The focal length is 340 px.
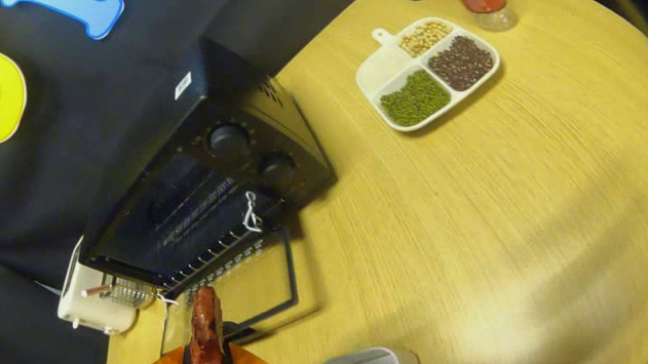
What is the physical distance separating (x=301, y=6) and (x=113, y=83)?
1.377ft

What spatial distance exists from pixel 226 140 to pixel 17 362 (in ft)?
4.169

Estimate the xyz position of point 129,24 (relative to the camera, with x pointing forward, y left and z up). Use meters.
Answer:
(0.486, 0.329, 0.360)

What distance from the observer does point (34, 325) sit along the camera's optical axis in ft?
2.467

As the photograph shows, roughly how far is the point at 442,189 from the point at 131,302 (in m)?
0.630

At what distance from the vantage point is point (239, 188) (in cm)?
47.0

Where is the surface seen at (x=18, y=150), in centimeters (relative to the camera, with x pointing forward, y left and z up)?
(55.2, 72.6, 11.6)

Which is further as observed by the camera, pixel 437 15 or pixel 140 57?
pixel 140 57

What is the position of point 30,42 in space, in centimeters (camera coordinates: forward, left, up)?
(41.6, 54.4, 35.9)

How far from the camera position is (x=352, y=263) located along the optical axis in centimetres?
31.7

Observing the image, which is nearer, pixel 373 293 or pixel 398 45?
pixel 373 293

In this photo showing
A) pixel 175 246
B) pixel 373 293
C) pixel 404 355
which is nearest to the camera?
pixel 404 355

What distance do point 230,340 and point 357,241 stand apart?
0.637ft

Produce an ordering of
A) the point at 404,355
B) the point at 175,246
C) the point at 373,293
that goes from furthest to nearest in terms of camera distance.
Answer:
the point at 175,246
the point at 373,293
the point at 404,355

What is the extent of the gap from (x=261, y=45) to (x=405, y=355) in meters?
0.605

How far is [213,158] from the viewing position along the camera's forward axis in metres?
0.315

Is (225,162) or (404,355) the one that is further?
(225,162)

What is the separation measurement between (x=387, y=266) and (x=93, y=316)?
0.600m

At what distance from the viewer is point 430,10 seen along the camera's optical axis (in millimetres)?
387

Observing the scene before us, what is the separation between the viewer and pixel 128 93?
578 millimetres

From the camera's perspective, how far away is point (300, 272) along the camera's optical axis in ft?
1.166

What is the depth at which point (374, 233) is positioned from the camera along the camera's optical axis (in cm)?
31.8

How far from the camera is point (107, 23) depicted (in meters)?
0.467
